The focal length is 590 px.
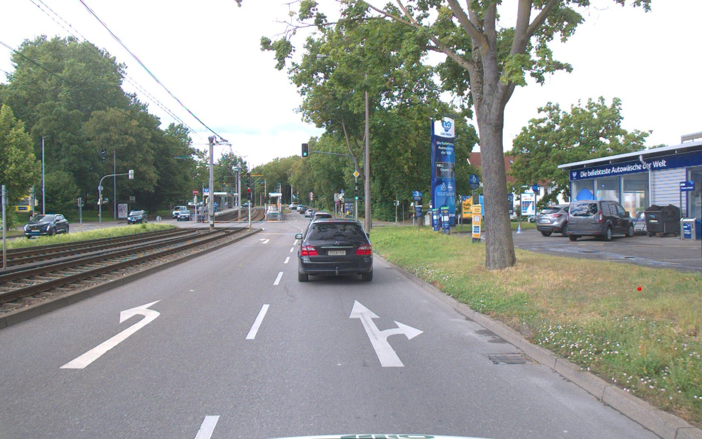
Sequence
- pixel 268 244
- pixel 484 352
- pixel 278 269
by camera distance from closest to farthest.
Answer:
pixel 484 352 → pixel 278 269 → pixel 268 244

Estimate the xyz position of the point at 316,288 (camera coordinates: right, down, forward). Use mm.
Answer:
(-888, 1493, 12855)

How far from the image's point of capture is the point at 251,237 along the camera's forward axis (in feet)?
121

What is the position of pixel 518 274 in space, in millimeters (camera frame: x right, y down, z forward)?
(3288, 1140, 11990)

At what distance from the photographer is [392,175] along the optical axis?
46.7 m

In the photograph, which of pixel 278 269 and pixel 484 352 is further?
pixel 278 269

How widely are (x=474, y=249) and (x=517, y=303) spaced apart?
9.30m

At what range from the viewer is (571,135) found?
151 feet

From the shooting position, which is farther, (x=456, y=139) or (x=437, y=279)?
(x=456, y=139)

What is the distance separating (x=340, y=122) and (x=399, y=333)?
131 ft

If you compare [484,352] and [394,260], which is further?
[394,260]

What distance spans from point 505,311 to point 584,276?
2991 mm

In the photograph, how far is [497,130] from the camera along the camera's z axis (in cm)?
1284

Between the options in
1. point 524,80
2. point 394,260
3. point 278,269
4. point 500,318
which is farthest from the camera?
point 394,260

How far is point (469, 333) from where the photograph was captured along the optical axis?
8.03 metres

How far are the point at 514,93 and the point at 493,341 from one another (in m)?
7.23

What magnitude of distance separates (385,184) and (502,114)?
116 ft

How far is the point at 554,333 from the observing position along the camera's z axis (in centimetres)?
689

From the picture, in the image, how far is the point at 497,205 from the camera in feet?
42.1

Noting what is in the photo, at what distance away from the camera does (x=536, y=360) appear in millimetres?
6552

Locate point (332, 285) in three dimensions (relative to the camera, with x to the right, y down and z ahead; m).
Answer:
(-0.55, 1.50, 13.30)

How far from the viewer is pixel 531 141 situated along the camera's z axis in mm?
49722

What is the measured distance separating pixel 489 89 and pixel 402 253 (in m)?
7.66
